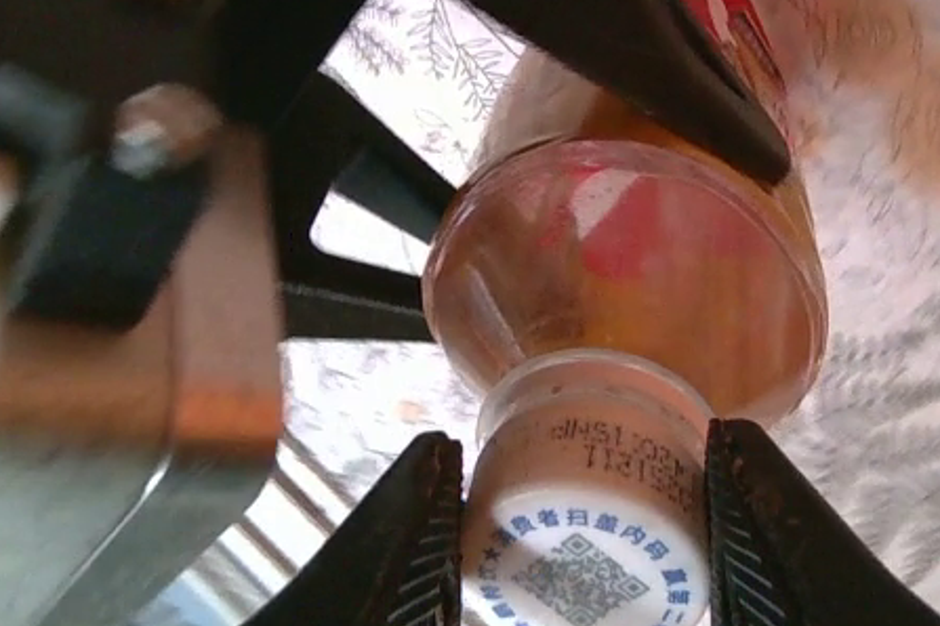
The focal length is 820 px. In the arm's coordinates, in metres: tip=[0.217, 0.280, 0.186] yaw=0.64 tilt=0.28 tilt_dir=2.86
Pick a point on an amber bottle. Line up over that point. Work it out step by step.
Amber bottle: at (627, 282)
Spot straight below the gripper: (609, 371)
Gap right in the picture: about 0.002 m
Gap up in the picture: about 0.012 m
Picture right, in the arm's axes = (cos(yaw), sin(yaw)) = (cos(0.64), sin(0.64)) = (0.802, 0.597)
Picture up, in the arm's axes = (-sin(yaw), cos(yaw)) = (-0.597, 0.802)
Move = gap right * picture right + gap up * picture up = 0.002 * (0.802, 0.597) + 0.012 * (-0.597, 0.802) = (-0.006, 0.011) m
Goal = tip + move = (0.217, 0.280) + (-0.006, 0.011) = (0.211, 0.291) m
Length of the move = sqrt((-0.006)^2 + 0.011^2) = 0.013 m
Already lined up (within 0.02 m)? 0.013 < 0.02, so yes
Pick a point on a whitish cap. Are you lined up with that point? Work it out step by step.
Whitish cap: at (581, 578)
Spot straight below the gripper: (609, 371)
Gap right in the picture: about 0.001 m
Gap up in the picture: about -0.005 m
Picture right, in the arm's axes = (cos(yaw), sin(yaw)) = (cos(0.64), sin(0.64)) = (0.802, 0.597)
Picture up, in the arm's axes = (-sin(yaw), cos(yaw)) = (-0.597, 0.802)
Move = gap right * picture right + gap up * picture up = 0.001 * (0.802, 0.597) + (-0.005) * (-0.597, 0.802) = (0.004, -0.003) m
Goal = tip + move = (0.217, 0.280) + (0.004, -0.003) = (0.221, 0.277) m
Length of the move = sqrt(0.004^2 + (-0.003)^2) = 0.005 m
Lined up (within 0.02 m)? 0.005 < 0.02, so yes
